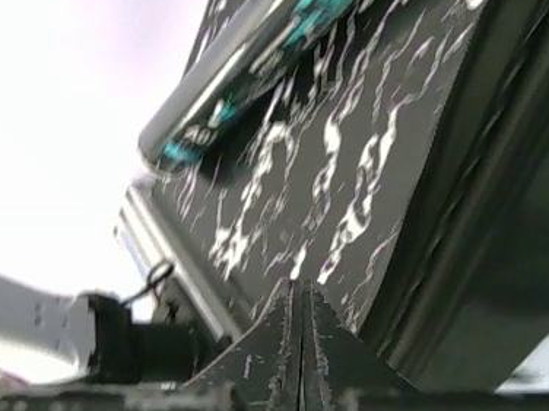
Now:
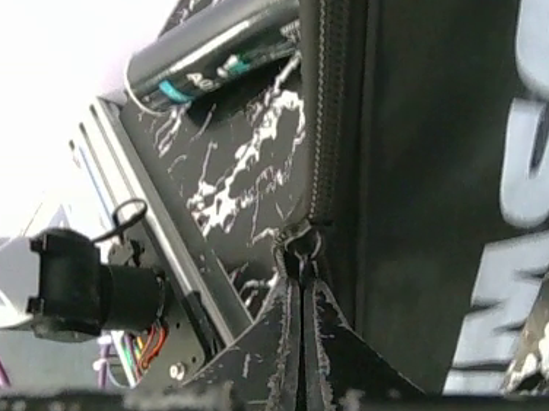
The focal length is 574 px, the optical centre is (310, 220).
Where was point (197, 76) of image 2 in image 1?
[196, 128]
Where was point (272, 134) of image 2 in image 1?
[268, 168]
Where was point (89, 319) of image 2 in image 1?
[126, 369]
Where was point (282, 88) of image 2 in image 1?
[271, 122]
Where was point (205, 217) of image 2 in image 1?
[224, 263]
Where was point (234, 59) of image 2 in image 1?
[222, 102]
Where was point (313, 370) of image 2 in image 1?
on the gripper
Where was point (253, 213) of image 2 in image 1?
[262, 246]
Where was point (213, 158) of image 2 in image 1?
[225, 205]
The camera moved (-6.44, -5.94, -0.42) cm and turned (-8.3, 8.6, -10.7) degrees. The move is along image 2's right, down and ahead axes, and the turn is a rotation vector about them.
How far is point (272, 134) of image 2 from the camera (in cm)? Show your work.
Same point in image 1: (268, 168)
Lens distortion: small
With the camera's turn undone = (268, 168) rotated by (8.3, -8.6, 10.7) degrees = (197, 65)
Disparity in x = 197 - 272 = -75 px
Pixels from centre = 197 - 310 = -113 px
Depth = (focal length * move right - pixels from centre * move ahead) / disparity = (574 * (-6.44) - (-113) * (-0.42)) / (-75) = (-3696.56 - 47.46) / (-75) = -3744.02 / (-75) = 49.9 cm
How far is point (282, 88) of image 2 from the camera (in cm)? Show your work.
Same point in image 1: (271, 122)
Lens distortion: small
With the camera's turn undone = (271, 122) rotated by (8.3, -8.6, 10.7) degrees = (208, 17)
Disparity in x = 208 - 282 = -74 px
Pixels from centre = 208 - 310 = -102 px
Depth = (focal length * move right - pixels from centre * move ahead) / disparity = (574 * (-6.44) - (-102) * (-0.42)) / (-74) = (-3696.56 - 42.84) / (-74) = -3739.4 / (-74) = 50.5 cm
